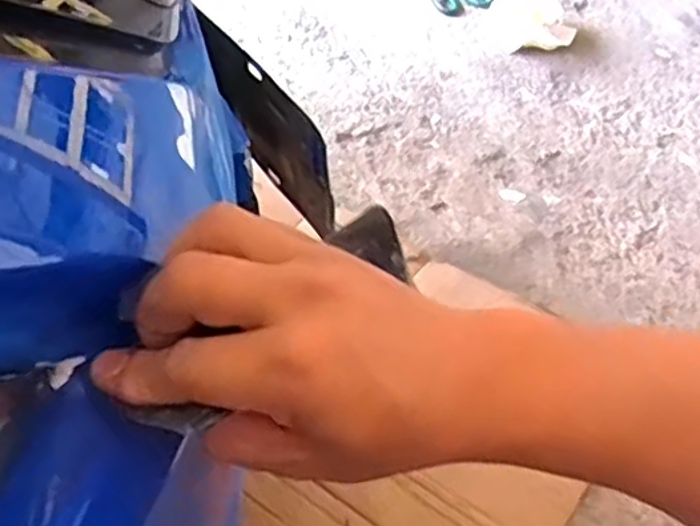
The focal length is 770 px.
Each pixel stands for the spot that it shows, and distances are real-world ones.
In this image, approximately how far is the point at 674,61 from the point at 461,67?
414 millimetres

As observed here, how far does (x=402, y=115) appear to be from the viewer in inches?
52.63

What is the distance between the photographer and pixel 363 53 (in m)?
1.474

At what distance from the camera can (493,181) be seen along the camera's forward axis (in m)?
1.216

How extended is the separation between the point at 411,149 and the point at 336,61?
30.2 cm

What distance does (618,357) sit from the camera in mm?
283

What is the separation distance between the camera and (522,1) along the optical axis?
1.587m

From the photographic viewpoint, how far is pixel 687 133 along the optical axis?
4.258 feet

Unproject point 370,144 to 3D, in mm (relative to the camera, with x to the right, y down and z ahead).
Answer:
(35, -201, 1285)

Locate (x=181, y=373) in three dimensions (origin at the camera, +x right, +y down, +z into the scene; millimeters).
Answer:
(-54, 35, 250)

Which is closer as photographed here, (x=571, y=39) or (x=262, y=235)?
(x=262, y=235)

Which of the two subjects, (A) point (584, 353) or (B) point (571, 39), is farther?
(B) point (571, 39)

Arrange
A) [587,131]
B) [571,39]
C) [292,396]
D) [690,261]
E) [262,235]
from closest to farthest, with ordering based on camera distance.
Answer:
[292,396] → [262,235] → [690,261] → [587,131] → [571,39]

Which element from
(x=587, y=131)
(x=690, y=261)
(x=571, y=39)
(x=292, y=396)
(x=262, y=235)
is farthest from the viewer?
(x=571, y=39)

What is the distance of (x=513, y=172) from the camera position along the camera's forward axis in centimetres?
123.2

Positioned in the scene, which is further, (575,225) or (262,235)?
(575,225)

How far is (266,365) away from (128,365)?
0.194ft

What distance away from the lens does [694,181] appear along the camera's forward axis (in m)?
1.219

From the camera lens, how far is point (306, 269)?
0.840 ft

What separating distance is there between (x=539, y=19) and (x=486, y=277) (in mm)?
691

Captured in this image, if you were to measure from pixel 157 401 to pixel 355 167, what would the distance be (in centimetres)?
101.4

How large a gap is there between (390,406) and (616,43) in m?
1.434

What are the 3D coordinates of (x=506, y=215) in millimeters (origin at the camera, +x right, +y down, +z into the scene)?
(241, -75, 1175)
